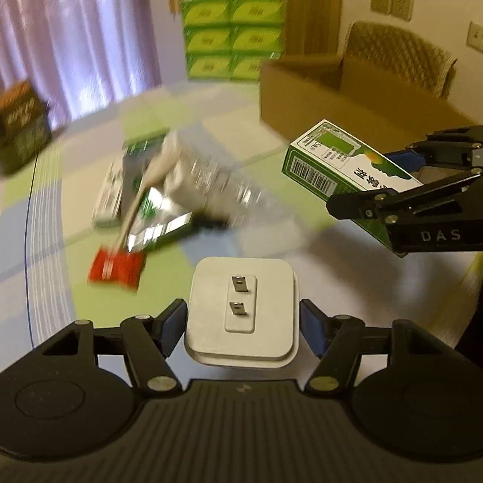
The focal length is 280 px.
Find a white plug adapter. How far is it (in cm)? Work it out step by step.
Position in the image: (244, 302)
Opposite edges: (188, 309), (298, 315)
Span in the image = sqrt((298 - 188)^2 + (315 - 309)^2) = 110 px
True span: about 5.6 cm
Distance from the camera = focal length * true span / span in the image = 280 * 5.6 / 110 = 14.3 cm
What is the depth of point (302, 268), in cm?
30.0
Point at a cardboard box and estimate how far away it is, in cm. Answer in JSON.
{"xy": [327, 160], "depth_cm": 18.5}
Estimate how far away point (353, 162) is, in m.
0.186
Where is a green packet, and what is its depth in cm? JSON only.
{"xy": [244, 10], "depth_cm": 51.0}
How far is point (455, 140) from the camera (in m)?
0.157
